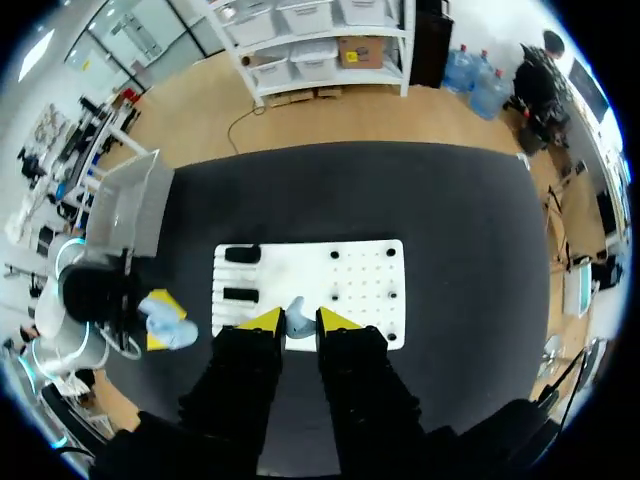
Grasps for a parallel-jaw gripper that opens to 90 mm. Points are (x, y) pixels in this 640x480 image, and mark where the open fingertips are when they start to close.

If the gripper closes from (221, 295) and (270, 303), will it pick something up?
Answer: Yes

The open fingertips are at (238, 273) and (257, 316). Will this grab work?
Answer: Yes

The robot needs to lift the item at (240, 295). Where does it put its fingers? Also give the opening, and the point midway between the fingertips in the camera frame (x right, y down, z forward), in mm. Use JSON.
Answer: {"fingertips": [[244, 307], [245, 281]], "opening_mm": 40, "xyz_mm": [-94, 92, 301]}

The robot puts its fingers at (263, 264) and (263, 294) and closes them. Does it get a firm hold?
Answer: No

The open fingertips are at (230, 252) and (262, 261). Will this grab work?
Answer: No

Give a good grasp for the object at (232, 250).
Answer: [[247, 271], [248, 242]]

